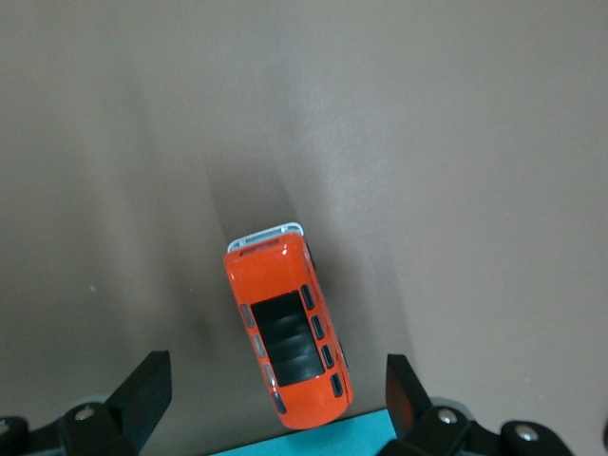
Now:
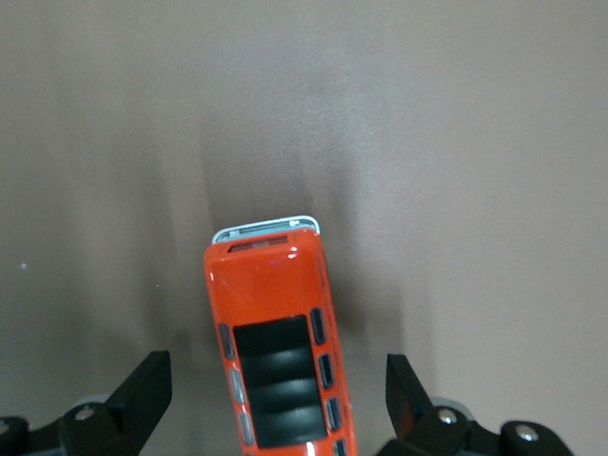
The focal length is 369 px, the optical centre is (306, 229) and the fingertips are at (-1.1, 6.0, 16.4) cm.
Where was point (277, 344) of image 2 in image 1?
[282, 312]
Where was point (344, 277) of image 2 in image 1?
[327, 263]
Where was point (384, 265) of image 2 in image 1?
[356, 252]
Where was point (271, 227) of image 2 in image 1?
[268, 234]
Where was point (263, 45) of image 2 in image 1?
[244, 104]
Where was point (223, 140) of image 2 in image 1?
[225, 176]
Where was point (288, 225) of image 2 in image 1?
[280, 231]
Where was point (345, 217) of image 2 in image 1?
[322, 219]
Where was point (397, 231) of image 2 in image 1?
[364, 226]
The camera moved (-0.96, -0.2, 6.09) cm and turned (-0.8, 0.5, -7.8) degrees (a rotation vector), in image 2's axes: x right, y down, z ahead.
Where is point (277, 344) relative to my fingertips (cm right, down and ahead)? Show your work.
In image 1: (282, 312)
Lens distortion: small
Corrected for the turn = (282, 312) rotated by (0.8, -0.5, 7.8) degrees = (268, 302)
Disparity in y = 302 − 344 = -42 px
Pixels from centre = 302 − 229 = 73 px
Depth = (focal length × move down − pixels from centre × move ahead) / disparity = (369 × (-0.2) − 73 × 6.09) / (-42) = (-73.8 − 444.57) / (-42) = -518.37 / (-42) = 12.3 cm
Right of the camera = (x − centre x) × depth / focal length = (277 − 306) × 12.3 / 369 = -1.0 cm
Down from the camera = (y − centre y) × depth / focal length = (344 − 229) × 12.3 / 369 = 3.8 cm
From the fingertips = (right, down, depth) − fingertips = (-1.0, 3.8, 12.3) − (-1.1, 6.0, 16.4) = (0.1, -2.2, -4.1) cm
Between the fingers? no
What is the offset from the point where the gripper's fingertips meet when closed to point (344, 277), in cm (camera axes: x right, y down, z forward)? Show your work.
In image 1: (327, 263)
Lens distortion: small
Corrected for the turn = (327, 263) rotated by (0.8, -0.5, 7.8) degrees = (319, 260)
Disparity in x = 319 − 344 = -25 px
Pixels from centre = 319 − 306 = 13 px
Depth = (focal length × move right − pixels from centre × move ahead) / disparity = (369 × (-0.96) − 13 × 6.09) / (-25) = (-354.24 − 79.17) / (-25) = -433.41 / (-25) = 17.3 cm
Right of the camera = (x − centre x) × depth / focal length = (344 − 306) × 17.3 / 369 = 1.8 cm
Down from the camera = (y − centre y) × depth / focal length = (277 − 229) × 17.3 / 369 = 2.3 cm
From the fingertips = (right, down, depth) − fingertips = (1.8, 2.3, 17.3) − (-1.1, 6.0, 16.4) = (2.9, -3.7, 0.9) cm
Between the fingers? no
